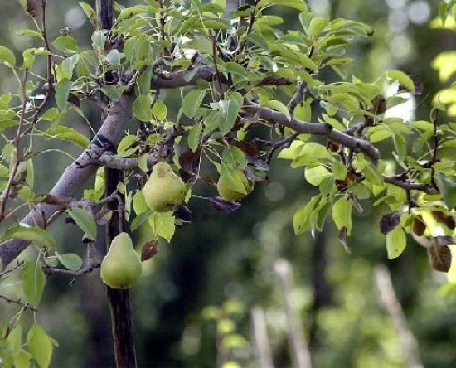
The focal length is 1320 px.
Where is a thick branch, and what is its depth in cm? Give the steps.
Position in the image: (317, 131)
Endpoints: (247, 106), (378, 152)
Apparent size = sqrt((378 - 247)**2 + (152 - 106)**2) = 139 px
Actual size ~ 22.3 cm
Distance = focal length * actual size / apparent size = 1320 * 22.3 / 139 = 211.8 cm
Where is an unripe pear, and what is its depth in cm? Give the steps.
Position in the image: (121, 263)
Endpoints: (118, 288), (123, 233)
Apparent size = sqrt((123 - 118)**2 + (288 - 233)**2) = 55 px
Actual size ~ 8.1 cm
Distance = focal length * actual size / apparent size = 1320 * 8.1 / 55 = 194.4 cm
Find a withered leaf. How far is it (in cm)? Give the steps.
Position in the image: (224, 204)
Endpoints: (209, 200), (239, 207)
Apparent size = sqrt((239 - 209)**2 + (207 - 200)**2) = 31 px
Actual size ~ 4.8 cm
Distance = focal length * actual size / apparent size = 1320 * 4.8 / 31 = 204.4 cm
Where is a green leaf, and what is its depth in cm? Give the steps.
Position in the image: (33, 282)
Endpoints: (31, 261), (34, 305)
Apparent size = sqrt((34 - 31)**2 + (305 - 261)**2) = 44 px
Actual size ~ 6.1 cm
Distance = focal length * actual size / apparent size = 1320 * 6.1 / 44 = 183.0 cm
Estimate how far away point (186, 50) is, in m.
2.018
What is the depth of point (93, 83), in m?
2.036
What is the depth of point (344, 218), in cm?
230.6
